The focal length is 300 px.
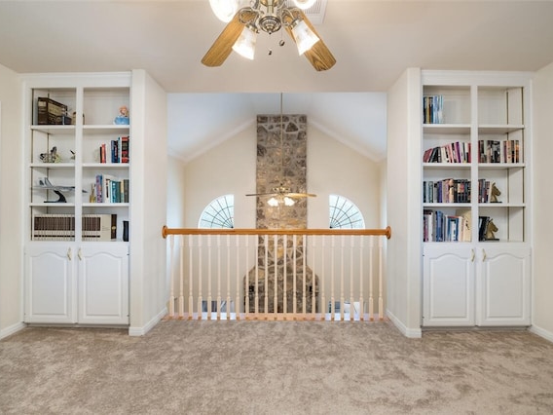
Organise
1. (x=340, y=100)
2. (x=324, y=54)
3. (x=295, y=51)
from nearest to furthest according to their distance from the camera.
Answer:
(x=324, y=54) → (x=295, y=51) → (x=340, y=100)

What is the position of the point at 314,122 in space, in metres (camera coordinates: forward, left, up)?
(6.65, -0.87, 1.92)

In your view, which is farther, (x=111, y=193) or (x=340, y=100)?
(x=340, y=100)

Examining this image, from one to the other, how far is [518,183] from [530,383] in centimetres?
172

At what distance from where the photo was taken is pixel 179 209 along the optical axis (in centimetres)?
663

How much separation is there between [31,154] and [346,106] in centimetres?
432

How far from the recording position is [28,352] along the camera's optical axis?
2322mm

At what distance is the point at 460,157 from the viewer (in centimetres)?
269

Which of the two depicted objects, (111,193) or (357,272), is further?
(357,272)

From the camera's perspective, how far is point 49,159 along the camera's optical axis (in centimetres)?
284

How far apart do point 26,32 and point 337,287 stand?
20.7 ft

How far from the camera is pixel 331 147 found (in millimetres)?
6753

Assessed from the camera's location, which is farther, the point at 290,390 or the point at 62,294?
the point at 62,294

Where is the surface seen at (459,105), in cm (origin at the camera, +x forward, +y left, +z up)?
(285, -178, 99)

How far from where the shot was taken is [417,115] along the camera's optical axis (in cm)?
260

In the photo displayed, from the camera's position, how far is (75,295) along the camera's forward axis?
8.94 ft

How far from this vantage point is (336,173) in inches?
265

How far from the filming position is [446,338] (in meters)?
2.53

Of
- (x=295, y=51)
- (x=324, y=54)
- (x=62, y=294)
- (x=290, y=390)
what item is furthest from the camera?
(x=62, y=294)

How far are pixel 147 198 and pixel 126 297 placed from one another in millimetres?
918

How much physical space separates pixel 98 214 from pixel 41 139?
0.93 metres

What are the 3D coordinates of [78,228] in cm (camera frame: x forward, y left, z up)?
(273, 181, -19)

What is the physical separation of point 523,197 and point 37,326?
15.3 feet
